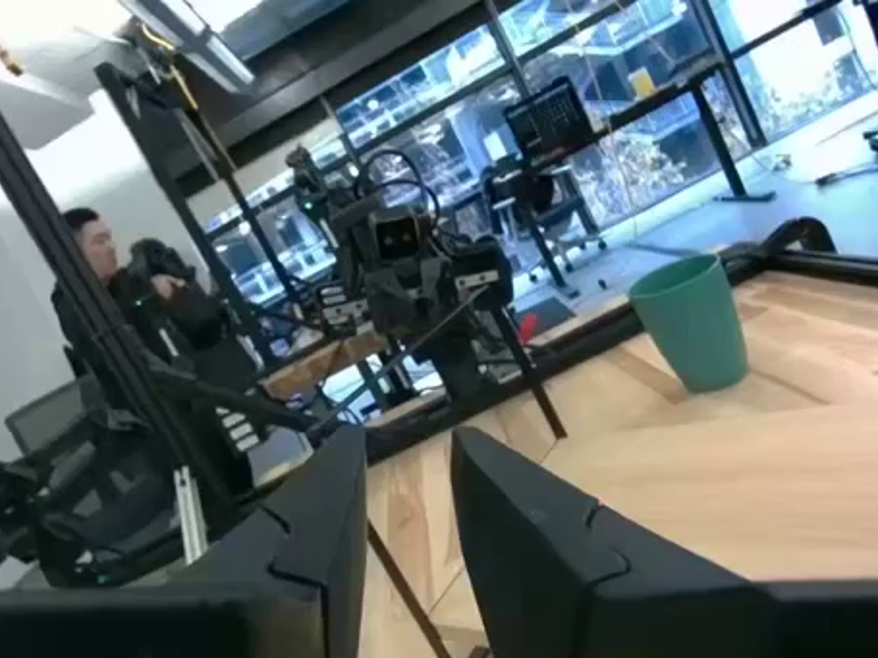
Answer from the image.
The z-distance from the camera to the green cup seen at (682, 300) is 505 mm.
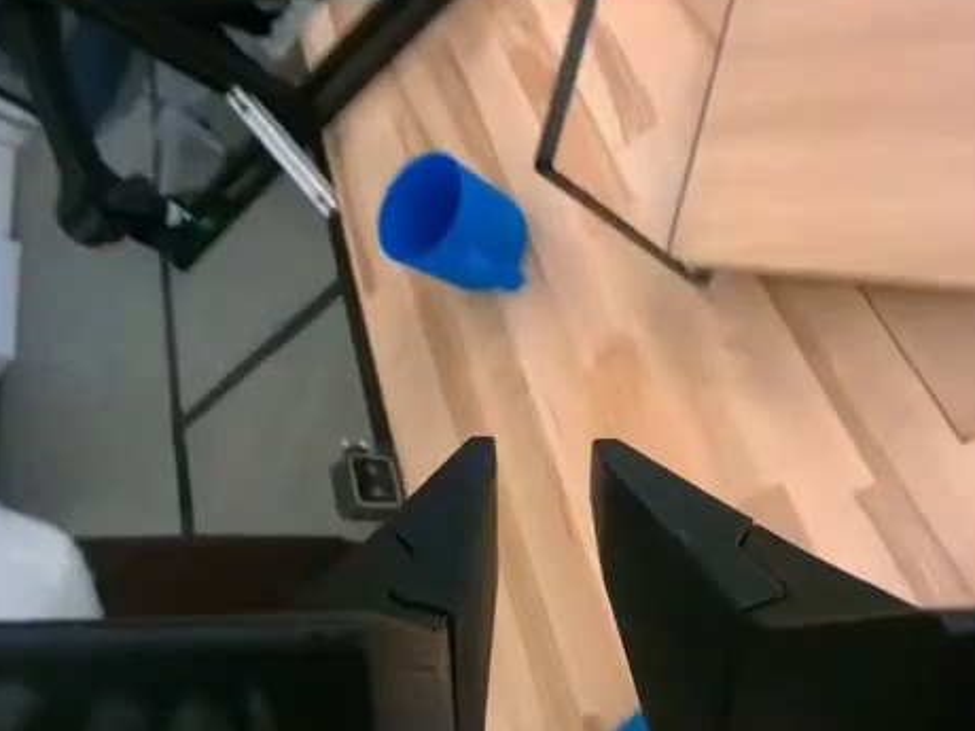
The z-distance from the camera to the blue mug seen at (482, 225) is 487 mm.
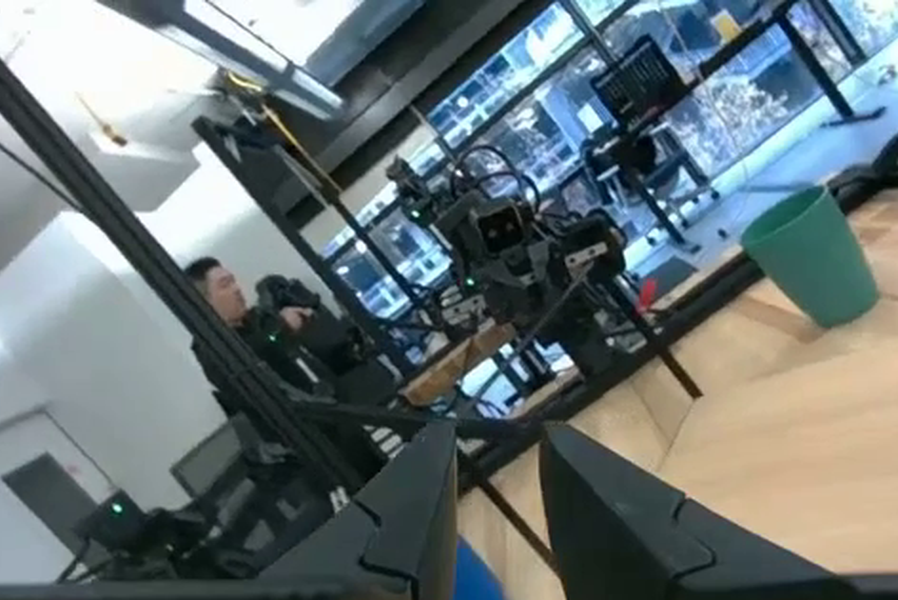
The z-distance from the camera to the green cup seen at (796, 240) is 489 mm.
